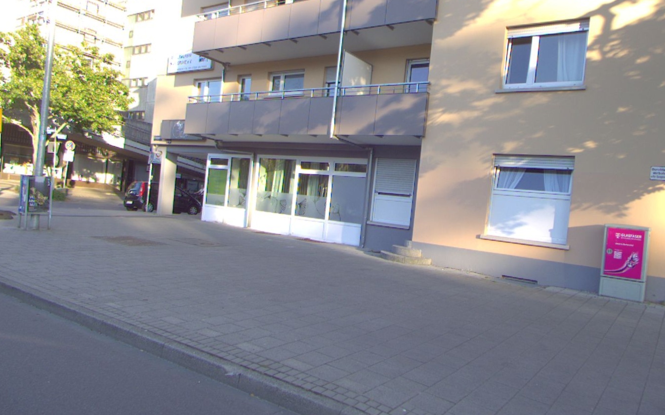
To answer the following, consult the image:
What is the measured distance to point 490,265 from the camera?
10.6 meters

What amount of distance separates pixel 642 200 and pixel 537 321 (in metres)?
4.14

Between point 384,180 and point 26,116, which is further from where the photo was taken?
point 26,116

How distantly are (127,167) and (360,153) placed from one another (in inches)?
1526

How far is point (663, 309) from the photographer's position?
315 inches

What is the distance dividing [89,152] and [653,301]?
50.2 metres

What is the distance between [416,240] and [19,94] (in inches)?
1031

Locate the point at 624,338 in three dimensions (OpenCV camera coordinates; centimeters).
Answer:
(383, 166, 604)

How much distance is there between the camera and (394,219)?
14.0m

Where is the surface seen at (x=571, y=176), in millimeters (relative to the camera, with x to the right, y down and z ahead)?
(4993, -615, 9762)

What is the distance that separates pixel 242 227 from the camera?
18194 mm

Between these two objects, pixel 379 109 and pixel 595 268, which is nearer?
pixel 595 268

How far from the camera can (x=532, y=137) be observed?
10.1 metres

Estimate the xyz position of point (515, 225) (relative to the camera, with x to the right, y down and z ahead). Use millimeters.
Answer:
(4039, 382, 10450)

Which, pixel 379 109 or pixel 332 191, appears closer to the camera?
pixel 379 109

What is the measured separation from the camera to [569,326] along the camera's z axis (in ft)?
21.1

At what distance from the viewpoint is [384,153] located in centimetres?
1417

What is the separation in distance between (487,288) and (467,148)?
11.9 feet

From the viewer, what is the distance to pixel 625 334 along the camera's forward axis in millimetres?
6254

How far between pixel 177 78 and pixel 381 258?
13222 millimetres

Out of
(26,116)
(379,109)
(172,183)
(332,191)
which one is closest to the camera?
(379,109)

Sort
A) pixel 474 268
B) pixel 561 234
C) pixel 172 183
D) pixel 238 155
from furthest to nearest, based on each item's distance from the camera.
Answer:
pixel 172 183
pixel 238 155
pixel 474 268
pixel 561 234

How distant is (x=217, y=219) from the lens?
62.7 feet
